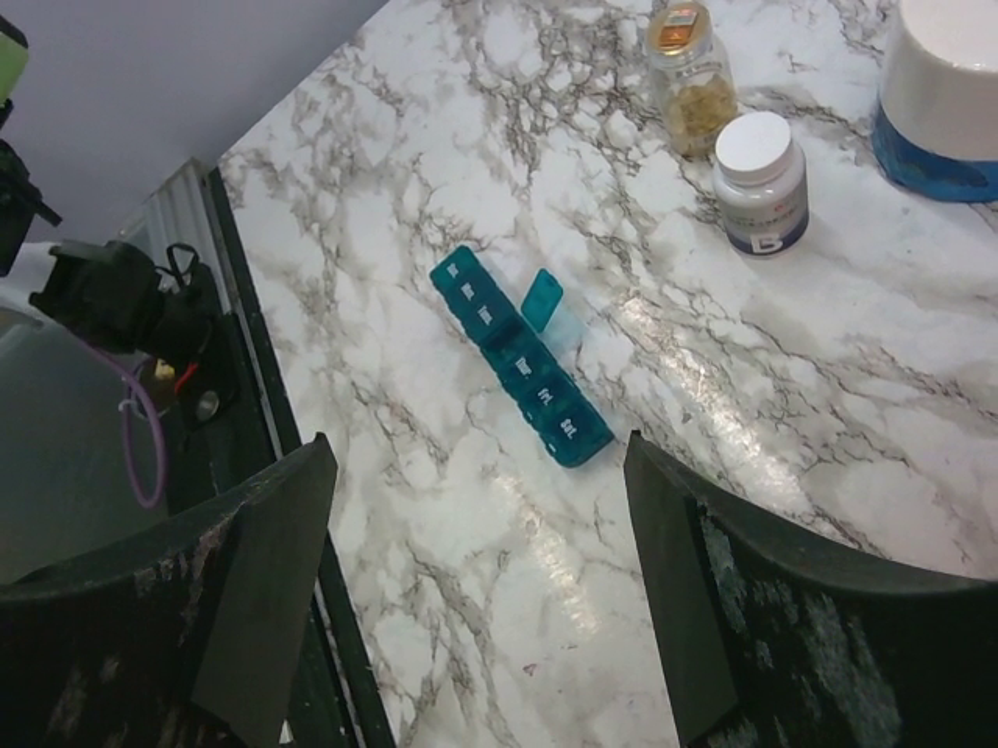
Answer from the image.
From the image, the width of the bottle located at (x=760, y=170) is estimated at 0.048 metres.
